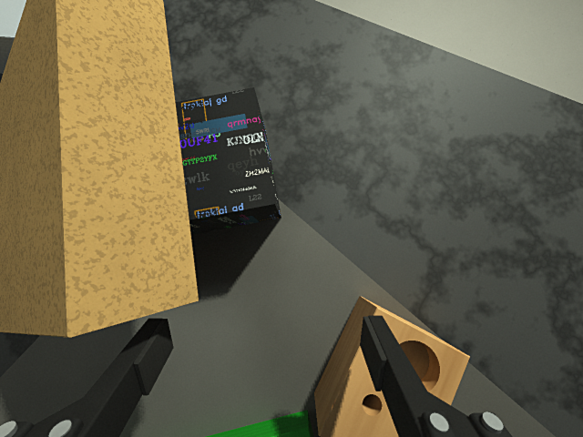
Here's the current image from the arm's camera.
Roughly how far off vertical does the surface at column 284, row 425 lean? 0°
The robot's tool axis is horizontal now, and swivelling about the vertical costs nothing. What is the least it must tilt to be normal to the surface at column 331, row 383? 0°
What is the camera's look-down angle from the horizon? 81°
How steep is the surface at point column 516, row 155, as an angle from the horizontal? 0°
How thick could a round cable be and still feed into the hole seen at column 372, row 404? 1.0 cm
